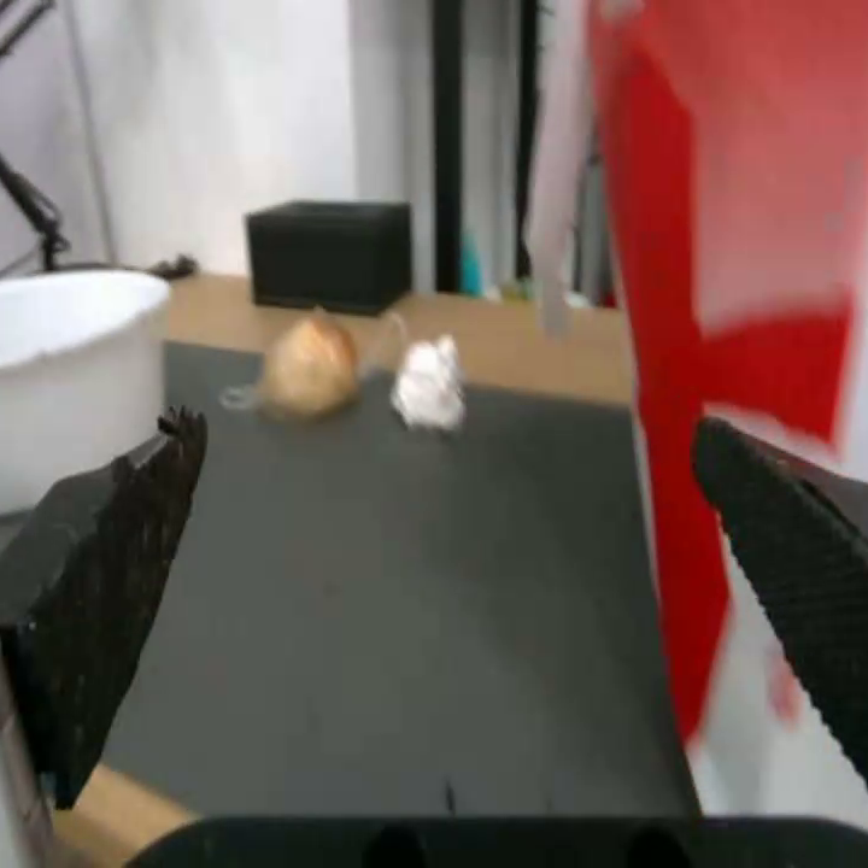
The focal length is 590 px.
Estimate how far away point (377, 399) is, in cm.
55.2
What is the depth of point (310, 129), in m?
0.867
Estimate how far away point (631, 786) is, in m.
0.242
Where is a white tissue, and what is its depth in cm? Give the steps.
Pixel: (429, 389)
Edges: (396, 382), (462, 382)
Size in pixels = 462 − 396 = 66 px
True size ≈ 5.7 cm
Depth = focal length × true size ÷ size in pixels = 590 × 5.7 ÷ 66 = 51.0 cm
